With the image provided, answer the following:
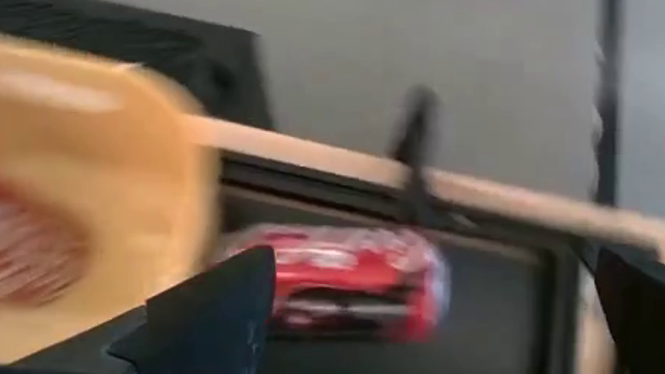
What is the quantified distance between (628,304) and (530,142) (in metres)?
1.030

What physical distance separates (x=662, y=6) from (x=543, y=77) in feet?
1.607

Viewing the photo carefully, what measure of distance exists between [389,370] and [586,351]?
138mm

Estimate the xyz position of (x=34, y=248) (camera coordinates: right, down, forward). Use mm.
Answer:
(-179, 37, 309)

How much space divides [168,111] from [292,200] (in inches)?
4.47

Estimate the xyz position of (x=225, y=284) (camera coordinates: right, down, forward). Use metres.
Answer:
(-0.018, 0.017, 0.085)

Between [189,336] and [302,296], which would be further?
[302,296]

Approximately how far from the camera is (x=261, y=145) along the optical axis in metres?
0.336

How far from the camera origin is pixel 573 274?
31.0cm

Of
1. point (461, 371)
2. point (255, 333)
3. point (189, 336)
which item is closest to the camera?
point (189, 336)

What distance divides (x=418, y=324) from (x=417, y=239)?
48 millimetres

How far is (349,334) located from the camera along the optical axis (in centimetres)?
26.5

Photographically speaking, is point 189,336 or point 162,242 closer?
point 189,336

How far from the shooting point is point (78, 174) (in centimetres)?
31.9

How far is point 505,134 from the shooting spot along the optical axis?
1.034 meters

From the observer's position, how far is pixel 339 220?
0.327m

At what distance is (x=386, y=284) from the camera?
25.8 centimetres

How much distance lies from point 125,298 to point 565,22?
3.902 feet

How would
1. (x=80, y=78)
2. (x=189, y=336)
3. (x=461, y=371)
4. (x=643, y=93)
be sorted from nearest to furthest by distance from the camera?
(x=189, y=336), (x=80, y=78), (x=461, y=371), (x=643, y=93)

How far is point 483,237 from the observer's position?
1.051ft

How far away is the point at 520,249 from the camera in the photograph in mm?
322

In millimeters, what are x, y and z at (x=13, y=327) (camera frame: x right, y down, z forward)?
(-185, 82, 300)
